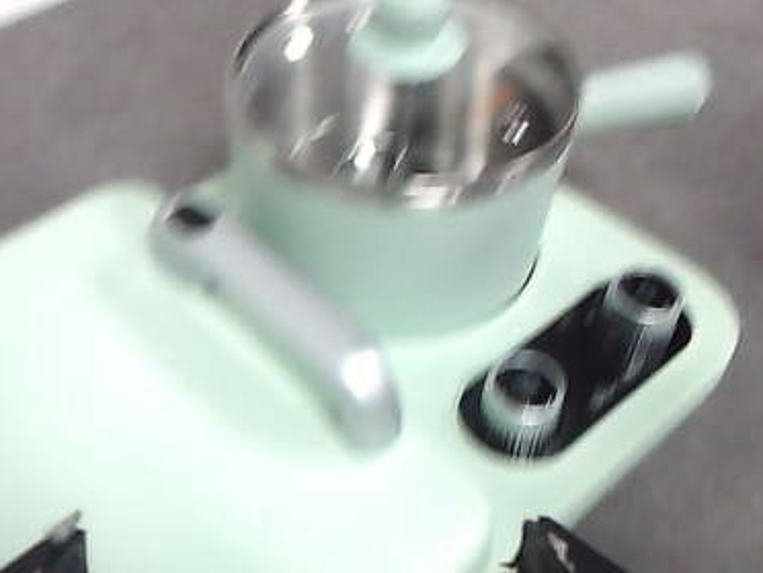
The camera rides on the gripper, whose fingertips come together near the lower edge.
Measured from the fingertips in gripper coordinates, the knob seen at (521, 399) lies 9 centimetres right, 9 centimetres down and 25 centimetres forward.
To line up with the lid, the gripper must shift right.
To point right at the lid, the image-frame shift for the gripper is up.
